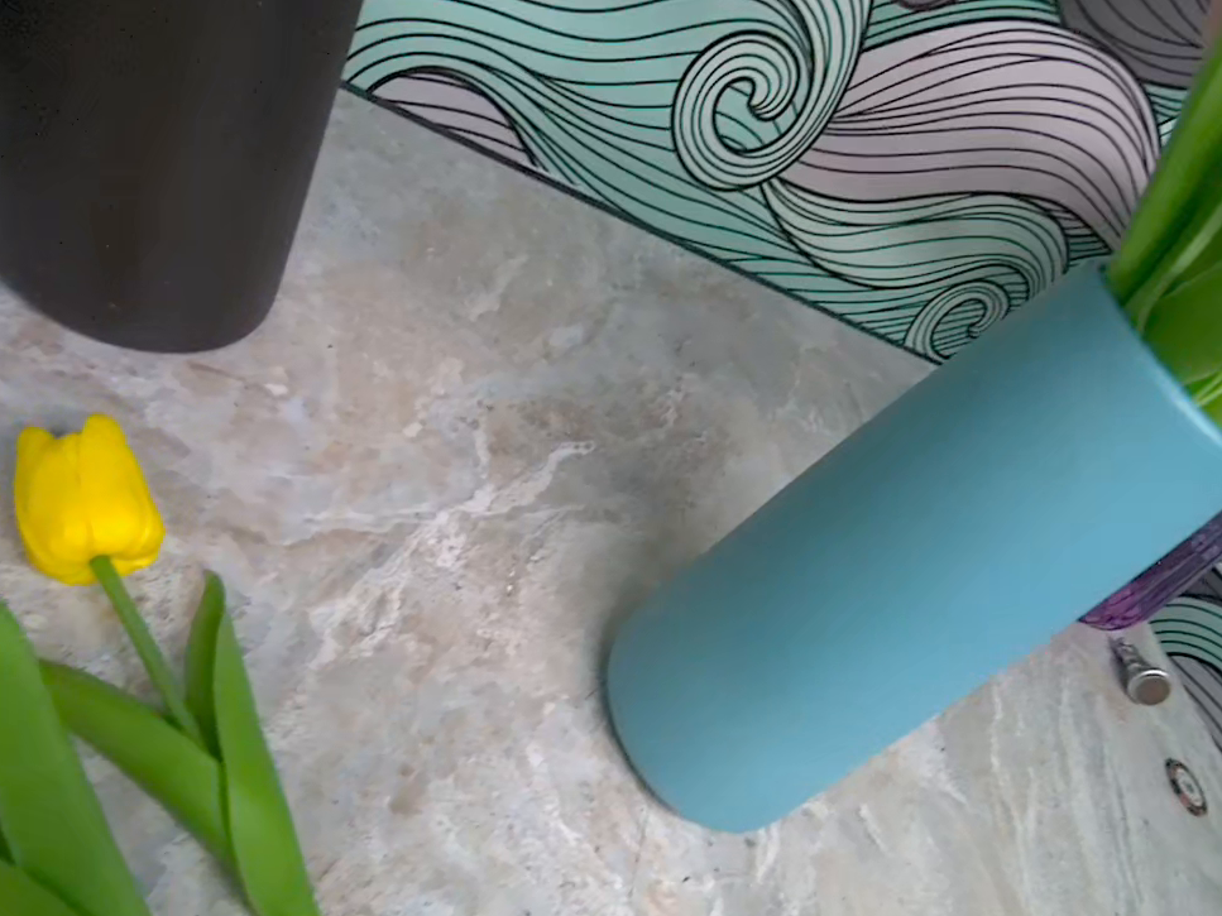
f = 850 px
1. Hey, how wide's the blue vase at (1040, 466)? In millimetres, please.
84
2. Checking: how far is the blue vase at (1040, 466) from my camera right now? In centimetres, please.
22.5
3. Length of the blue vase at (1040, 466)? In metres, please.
0.213
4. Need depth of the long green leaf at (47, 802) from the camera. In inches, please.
7.9
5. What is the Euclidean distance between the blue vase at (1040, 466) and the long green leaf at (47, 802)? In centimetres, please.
25.9
